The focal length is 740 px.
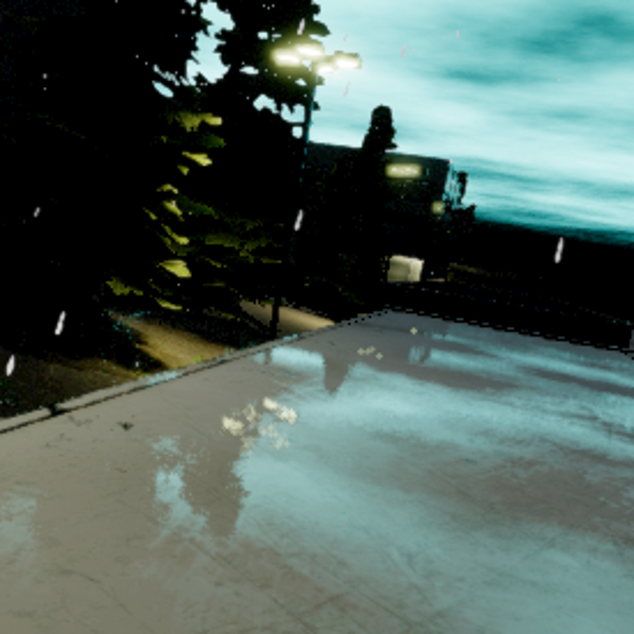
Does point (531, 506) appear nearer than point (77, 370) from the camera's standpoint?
Yes

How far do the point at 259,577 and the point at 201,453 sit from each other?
0.63 meters

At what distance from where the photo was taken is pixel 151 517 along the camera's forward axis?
1251mm

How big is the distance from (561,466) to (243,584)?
1409mm

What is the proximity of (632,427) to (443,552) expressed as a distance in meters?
2.09

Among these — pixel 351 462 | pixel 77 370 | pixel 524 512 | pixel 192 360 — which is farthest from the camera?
pixel 192 360

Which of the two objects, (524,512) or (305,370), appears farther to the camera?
(305,370)

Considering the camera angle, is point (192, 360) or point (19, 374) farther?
point (192, 360)

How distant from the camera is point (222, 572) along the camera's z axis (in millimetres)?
1086

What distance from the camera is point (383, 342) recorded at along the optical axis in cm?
478

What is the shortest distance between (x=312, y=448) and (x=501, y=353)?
3.68 m

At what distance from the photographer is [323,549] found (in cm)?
125

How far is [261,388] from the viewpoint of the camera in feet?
8.48

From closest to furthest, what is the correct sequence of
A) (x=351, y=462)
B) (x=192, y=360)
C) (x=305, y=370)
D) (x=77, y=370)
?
1. (x=351, y=462)
2. (x=305, y=370)
3. (x=77, y=370)
4. (x=192, y=360)

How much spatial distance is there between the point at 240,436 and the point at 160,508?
60 cm

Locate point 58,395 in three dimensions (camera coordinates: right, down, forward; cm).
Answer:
(-577, 182, 1596)

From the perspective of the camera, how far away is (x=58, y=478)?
1359 millimetres

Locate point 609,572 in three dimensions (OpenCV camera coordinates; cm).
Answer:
(56, 50, 139)

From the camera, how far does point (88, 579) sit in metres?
0.99

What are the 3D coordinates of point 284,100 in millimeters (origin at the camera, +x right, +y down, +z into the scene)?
(-1336, -7984, 29511)

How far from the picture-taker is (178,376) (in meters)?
2.51

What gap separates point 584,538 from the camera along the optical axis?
157cm

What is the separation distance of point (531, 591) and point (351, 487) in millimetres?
498
